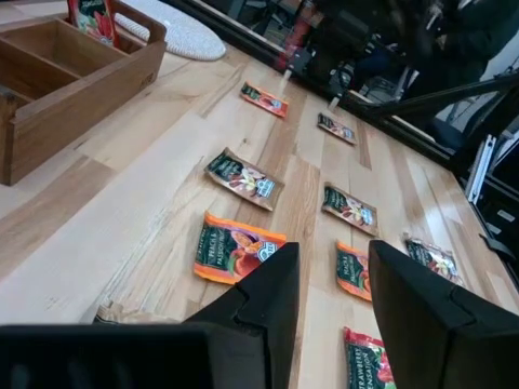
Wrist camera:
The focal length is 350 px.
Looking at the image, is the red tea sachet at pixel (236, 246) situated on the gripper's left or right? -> left
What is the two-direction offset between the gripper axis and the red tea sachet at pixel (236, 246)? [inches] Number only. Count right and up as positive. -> (-2.6, -3.0)
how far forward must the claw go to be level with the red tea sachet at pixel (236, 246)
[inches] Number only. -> 6.0
